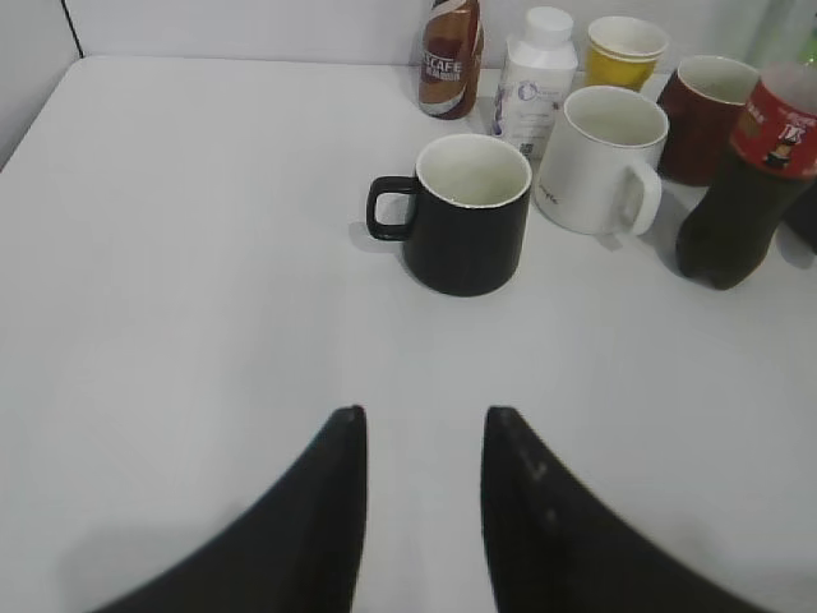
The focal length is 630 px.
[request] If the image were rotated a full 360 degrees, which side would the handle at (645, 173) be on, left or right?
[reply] Right.
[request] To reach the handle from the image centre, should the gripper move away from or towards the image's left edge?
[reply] Away from.
